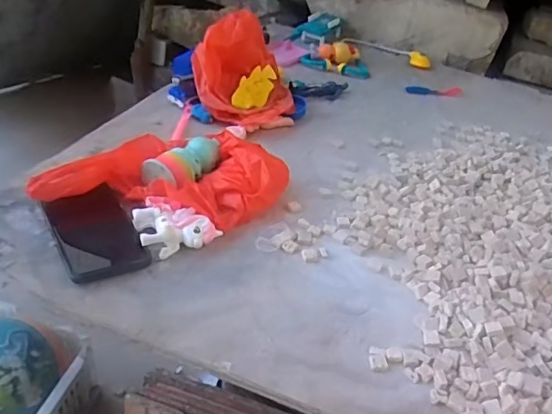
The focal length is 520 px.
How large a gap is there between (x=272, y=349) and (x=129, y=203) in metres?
0.255

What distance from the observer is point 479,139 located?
0.873 meters

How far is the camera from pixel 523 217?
2.106ft

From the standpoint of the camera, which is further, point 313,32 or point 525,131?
point 313,32

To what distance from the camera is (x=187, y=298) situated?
52.1 cm

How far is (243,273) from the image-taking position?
1.833 feet

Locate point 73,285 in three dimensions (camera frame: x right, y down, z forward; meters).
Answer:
(-0.200, 0.078, 0.529)

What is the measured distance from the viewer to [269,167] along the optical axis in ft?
2.097

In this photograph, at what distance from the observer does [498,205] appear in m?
0.665

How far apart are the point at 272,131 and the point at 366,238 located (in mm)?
282

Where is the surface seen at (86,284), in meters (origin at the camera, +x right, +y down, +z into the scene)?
(-0.188, 0.078, 0.532)

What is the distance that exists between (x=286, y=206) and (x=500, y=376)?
323 millimetres

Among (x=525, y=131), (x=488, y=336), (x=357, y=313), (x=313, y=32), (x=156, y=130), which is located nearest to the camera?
(x=488, y=336)

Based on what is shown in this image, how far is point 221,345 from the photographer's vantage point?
48.1 cm

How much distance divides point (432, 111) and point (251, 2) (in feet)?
2.086

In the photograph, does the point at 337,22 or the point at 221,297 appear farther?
the point at 337,22

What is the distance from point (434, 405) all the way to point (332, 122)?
0.536m

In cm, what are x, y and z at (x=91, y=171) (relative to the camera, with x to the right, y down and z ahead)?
(-21.2, -4.0, 62.1)

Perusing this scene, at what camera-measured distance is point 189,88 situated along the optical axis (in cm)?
83.5

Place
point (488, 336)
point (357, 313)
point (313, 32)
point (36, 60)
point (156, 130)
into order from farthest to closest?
point (36, 60)
point (313, 32)
point (156, 130)
point (357, 313)
point (488, 336)

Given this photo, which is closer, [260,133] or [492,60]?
[260,133]

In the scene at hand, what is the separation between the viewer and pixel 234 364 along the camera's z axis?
0.466m

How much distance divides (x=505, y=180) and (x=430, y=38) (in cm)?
58.5
